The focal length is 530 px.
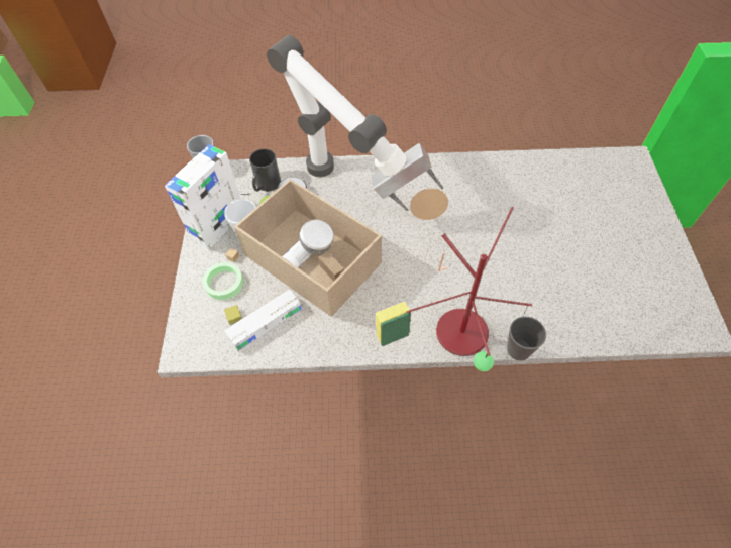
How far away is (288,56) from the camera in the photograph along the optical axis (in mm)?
1274

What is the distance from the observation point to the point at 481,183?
1.52 meters

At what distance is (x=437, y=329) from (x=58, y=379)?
1.58 m

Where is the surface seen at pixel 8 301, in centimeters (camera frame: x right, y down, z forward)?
(-148.9, 11.3, 224.6)

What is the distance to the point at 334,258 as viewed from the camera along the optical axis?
1.34 meters

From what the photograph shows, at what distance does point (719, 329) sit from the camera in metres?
1.26

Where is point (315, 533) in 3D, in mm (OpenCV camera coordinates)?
(-163, 843, 1737)

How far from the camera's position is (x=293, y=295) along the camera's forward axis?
1290 mm

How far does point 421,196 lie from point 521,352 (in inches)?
18.54

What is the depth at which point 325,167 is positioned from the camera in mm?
1523

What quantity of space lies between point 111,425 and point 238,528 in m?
0.61

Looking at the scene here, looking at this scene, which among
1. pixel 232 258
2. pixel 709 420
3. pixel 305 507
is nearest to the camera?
pixel 232 258

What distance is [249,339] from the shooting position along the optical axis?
4.102ft

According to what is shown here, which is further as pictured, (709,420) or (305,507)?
(709,420)

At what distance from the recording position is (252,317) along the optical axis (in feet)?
4.13

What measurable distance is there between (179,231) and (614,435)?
6.458 feet

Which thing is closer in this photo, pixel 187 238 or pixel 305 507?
pixel 187 238

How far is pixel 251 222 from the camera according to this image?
1.34m

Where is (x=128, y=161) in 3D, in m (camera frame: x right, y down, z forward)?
(-1.181, -0.560, 2.677)

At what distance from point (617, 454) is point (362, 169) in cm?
132.2

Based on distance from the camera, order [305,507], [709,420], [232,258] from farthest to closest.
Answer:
[709,420] → [305,507] → [232,258]

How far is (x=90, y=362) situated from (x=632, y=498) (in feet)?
6.65
